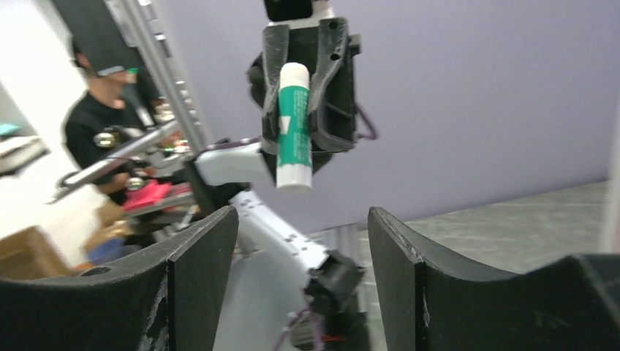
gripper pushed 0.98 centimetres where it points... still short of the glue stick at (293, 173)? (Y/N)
Y

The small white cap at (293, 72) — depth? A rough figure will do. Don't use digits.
Eighteen centimetres

